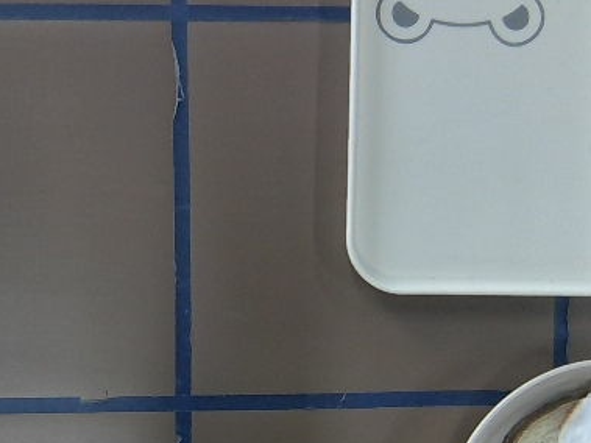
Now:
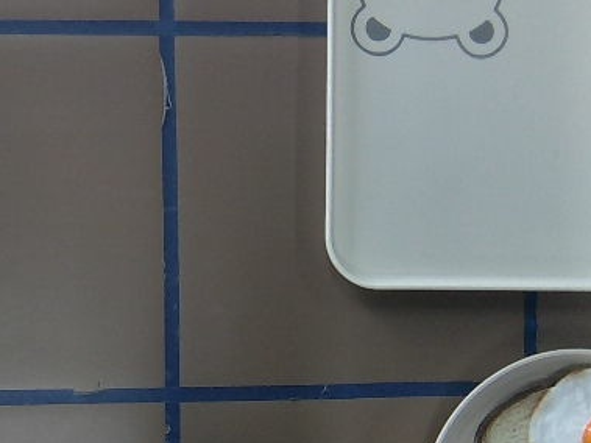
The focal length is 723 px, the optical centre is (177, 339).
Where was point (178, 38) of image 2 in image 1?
[191, 23]
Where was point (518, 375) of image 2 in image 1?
[548, 385]
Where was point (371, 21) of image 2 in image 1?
[398, 5]
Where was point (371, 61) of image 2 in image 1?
[398, 49]
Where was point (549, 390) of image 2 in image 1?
[580, 401]
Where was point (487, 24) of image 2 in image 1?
[522, 9]
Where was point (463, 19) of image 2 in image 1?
[497, 4]
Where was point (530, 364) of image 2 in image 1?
[562, 374]
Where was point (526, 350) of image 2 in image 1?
[556, 358]
